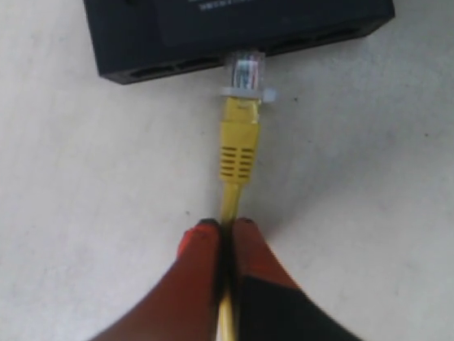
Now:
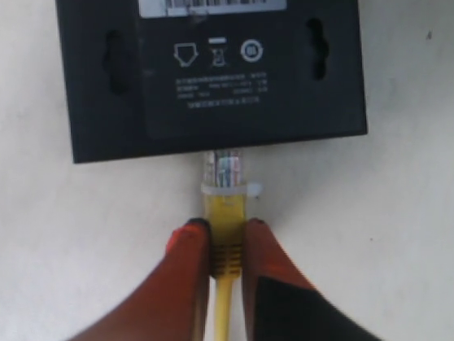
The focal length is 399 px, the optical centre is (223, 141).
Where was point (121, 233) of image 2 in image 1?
[164, 144]
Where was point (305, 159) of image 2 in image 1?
[344, 55]
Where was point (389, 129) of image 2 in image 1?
[436, 14]
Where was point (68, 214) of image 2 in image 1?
[114, 129]
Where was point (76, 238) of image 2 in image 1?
[123, 151]
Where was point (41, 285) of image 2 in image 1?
[96, 196]
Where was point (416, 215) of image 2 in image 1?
out of view
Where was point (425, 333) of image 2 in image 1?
out of view
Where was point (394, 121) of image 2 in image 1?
[441, 5]
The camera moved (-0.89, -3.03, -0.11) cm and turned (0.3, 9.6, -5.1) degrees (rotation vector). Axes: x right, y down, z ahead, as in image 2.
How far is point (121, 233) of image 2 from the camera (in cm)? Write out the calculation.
Same point in image 1: (164, 144)
Lens distortion: small
Corrected for the turn = (164, 144) rotated by (-0.3, -9.6, 5.1) degrees = (93, 138)
Shift in y = 138 - 233 = -95 px
Pixels from centre = 138 - 141 = -3 px
Depth = (focal length * move down - pixels from centre * move ahead) / shift = (399 * (-3.03) - (-3) * (-0.11)) / (-95) = (-1208.97 - 0.33) / (-95) = -1209.3 / (-95) = 12.7 cm
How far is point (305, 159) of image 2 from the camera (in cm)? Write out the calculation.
Same point in image 1: (344, 55)
Lens distortion: small
Corrected for the turn = (344, 55) rotated by (-0.3, -9.6, 5.1) degrees = (281, 68)
Shift in y = 68 - 159 = -91 px
Pixels from centre = 68 - 141 = -73 px
Depth = (focal length * move down - pixels from centre * move ahead) / shift = (399 * (-3.03) - (-73) * (-0.11)) / (-91) = (-1208.97 - 8.03) / (-91) = -1217 / (-91) = 13.4 cm
